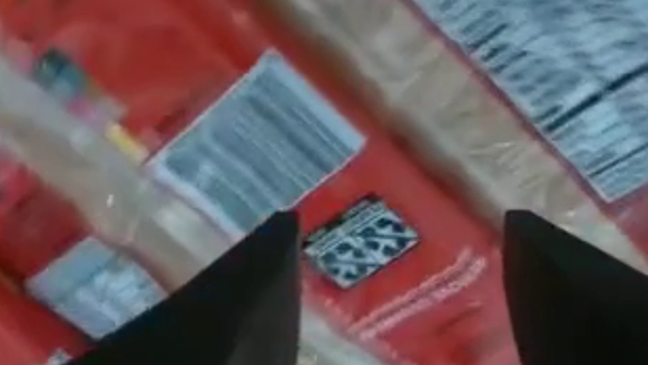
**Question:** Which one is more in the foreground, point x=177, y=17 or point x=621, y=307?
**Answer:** point x=621, y=307

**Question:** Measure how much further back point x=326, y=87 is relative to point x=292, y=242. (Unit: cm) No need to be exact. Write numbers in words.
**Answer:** four centimetres

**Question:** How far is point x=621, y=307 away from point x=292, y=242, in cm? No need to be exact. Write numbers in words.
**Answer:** four centimetres

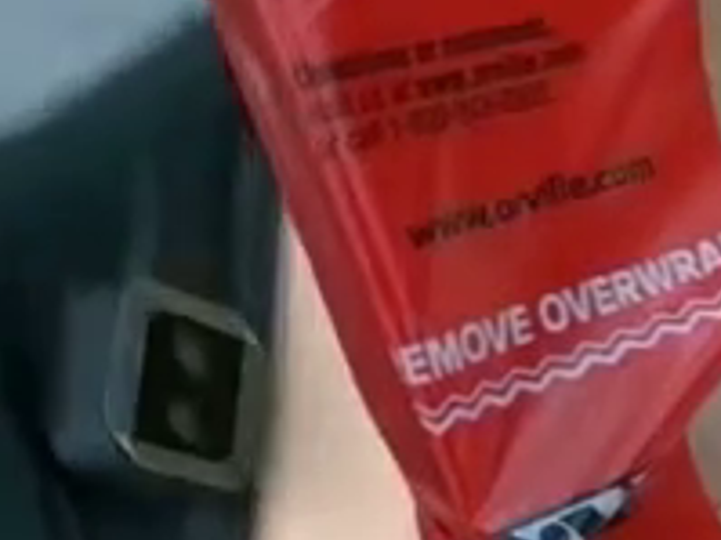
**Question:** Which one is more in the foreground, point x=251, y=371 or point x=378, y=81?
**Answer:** point x=378, y=81

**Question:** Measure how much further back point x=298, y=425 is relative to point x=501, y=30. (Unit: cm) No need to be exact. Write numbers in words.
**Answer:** twenty-two centimetres

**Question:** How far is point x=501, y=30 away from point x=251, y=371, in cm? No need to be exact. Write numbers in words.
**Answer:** twenty-three centimetres

